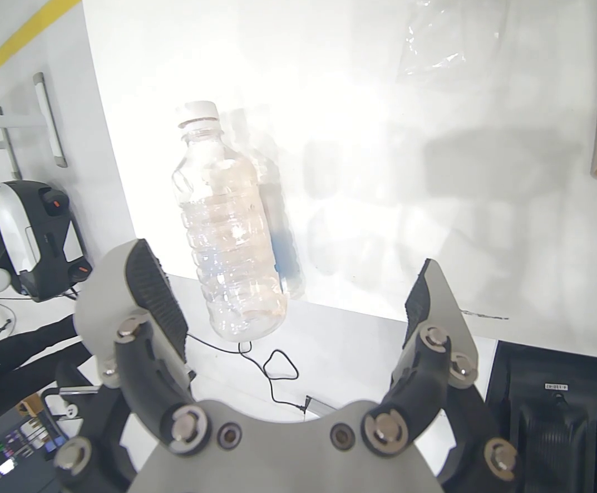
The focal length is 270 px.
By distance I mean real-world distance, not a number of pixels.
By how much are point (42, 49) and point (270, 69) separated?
1.829 meters

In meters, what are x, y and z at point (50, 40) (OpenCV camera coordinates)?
(-1.202, -0.999, 1.141)

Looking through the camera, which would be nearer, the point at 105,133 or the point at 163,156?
the point at 163,156

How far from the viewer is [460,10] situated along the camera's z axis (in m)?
0.139

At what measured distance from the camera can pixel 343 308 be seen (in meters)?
0.232

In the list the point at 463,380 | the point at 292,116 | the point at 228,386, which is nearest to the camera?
the point at 463,380

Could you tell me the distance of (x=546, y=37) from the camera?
0.127 meters

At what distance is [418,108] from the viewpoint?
0.163m

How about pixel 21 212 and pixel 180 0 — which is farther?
pixel 21 212

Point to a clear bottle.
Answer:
(228, 230)

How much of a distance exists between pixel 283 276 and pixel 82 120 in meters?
1.562

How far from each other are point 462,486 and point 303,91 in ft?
0.704

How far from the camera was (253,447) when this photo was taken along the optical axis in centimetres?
5.7

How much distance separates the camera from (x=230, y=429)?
5.9 cm

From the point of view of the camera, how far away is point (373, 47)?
0.162m

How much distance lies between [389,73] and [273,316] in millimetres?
190

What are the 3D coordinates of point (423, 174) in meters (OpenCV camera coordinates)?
(0.081, -0.046, 0.173)

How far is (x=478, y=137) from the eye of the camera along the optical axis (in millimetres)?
155
